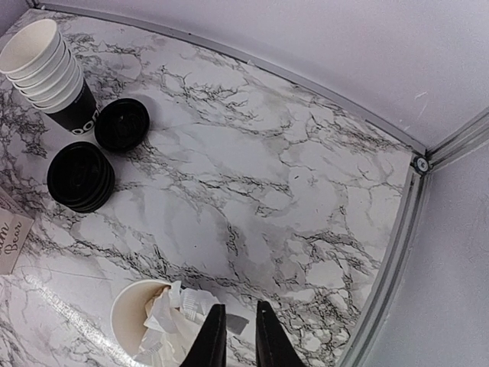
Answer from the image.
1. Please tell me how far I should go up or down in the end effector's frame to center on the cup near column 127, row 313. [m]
Down: 0.13 metres.
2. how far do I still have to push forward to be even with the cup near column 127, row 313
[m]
About 0.08 metres.
